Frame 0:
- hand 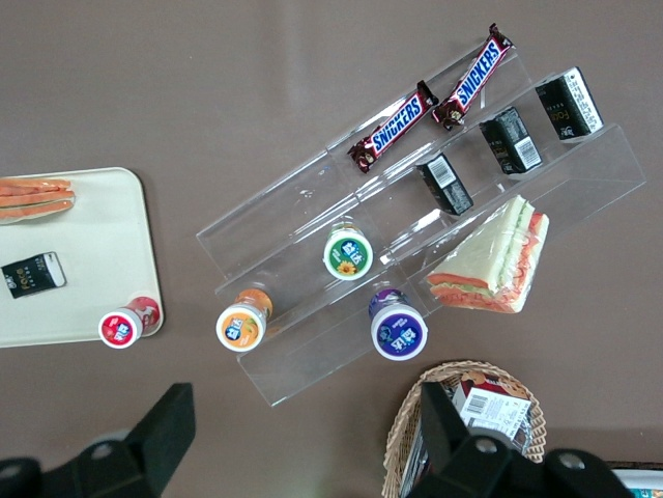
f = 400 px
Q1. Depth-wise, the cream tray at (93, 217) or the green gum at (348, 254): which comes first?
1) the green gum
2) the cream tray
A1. 1

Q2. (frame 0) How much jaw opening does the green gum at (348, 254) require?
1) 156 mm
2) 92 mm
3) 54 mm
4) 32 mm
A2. 3

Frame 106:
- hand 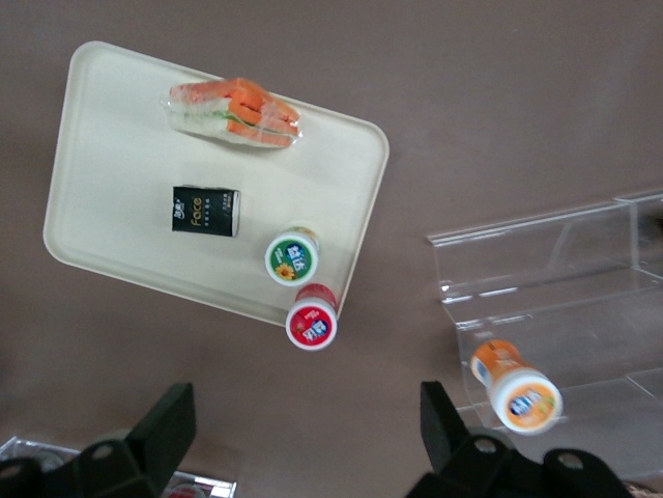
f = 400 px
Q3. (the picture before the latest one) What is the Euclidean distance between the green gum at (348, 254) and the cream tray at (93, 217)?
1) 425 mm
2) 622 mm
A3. 1

